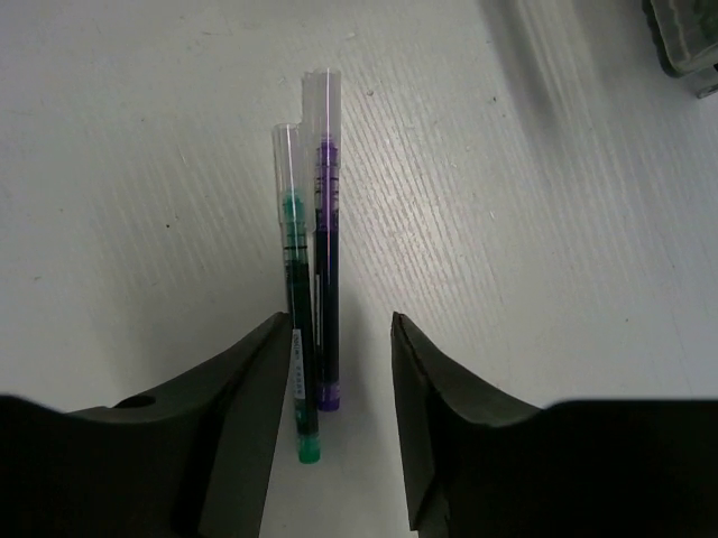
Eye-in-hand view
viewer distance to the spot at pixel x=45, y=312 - 7.1 inches
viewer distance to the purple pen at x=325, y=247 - 7.2 inches
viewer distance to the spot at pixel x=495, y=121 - 7.5 inches
